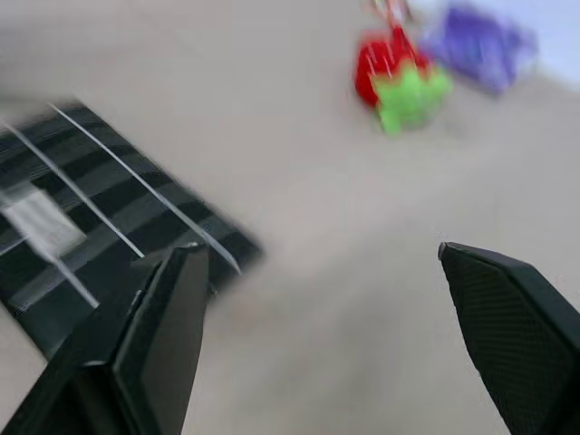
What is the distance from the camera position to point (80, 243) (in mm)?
238

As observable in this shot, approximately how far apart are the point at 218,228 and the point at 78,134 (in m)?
0.155

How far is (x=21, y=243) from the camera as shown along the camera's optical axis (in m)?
0.234

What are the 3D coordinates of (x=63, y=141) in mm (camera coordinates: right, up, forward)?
(-184, 63, 294)

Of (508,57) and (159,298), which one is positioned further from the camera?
(508,57)

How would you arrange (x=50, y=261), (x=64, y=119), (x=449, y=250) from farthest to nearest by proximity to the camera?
(x=64, y=119)
(x=50, y=261)
(x=449, y=250)

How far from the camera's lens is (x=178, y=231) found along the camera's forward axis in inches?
9.92

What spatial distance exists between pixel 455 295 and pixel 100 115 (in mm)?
332

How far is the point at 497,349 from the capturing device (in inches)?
3.01

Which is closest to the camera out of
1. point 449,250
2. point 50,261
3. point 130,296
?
point 130,296

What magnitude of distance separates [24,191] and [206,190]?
0.130 meters

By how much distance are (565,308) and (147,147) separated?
12.14 inches

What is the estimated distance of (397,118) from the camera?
0.359 meters

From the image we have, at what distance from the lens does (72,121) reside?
312 millimetres

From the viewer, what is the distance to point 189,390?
0.077 meters

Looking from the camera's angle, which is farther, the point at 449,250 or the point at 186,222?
the point at 186,222

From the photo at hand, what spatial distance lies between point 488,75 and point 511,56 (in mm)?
42

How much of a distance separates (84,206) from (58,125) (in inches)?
3.98

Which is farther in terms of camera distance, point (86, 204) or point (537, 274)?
point (86, 204)

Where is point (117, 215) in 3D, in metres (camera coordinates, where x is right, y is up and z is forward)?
(-0.120, 0.002, 0.254)

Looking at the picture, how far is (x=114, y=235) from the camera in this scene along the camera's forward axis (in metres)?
0.244

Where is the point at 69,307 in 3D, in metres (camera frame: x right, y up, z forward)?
(-0.130, -0.054, 0.213)

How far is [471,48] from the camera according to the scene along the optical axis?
16.45 inches
